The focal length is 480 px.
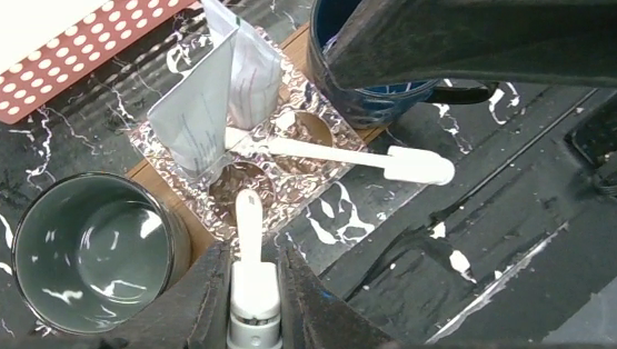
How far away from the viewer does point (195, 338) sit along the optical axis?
75 mm

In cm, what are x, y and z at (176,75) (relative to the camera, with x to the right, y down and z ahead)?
(-10.8, -8.0, 38.5)

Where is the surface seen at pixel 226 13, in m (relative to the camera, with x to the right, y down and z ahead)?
(-0.035, -0.067, 0.203)

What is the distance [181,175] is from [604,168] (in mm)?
330

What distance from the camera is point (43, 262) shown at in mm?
267

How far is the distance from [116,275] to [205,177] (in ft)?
0.391

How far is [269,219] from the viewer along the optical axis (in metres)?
0.270

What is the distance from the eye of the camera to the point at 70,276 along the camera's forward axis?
11.53 inches

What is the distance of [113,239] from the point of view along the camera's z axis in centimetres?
32.5

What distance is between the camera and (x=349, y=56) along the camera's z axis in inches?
4.67

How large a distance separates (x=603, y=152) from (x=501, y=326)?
159mm

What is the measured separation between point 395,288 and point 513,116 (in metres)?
0.169

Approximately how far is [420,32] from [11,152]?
364 mm

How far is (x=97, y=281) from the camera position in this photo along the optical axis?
31.7cm

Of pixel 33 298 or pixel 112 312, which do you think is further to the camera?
pixel 112 312

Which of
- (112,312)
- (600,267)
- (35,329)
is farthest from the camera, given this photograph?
(600,267)

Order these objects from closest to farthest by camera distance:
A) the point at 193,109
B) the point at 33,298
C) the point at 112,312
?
the point at 193,109
the point at 33,298
the point at 112,312

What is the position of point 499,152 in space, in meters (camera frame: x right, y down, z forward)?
(0.152, -0.017, 0.402)

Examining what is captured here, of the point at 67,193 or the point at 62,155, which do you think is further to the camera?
the point at 62,155

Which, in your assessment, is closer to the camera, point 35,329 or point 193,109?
point 193,109

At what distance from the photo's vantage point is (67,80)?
0.359 meters

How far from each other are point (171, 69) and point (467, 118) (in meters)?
0.242

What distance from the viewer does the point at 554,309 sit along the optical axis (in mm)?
382
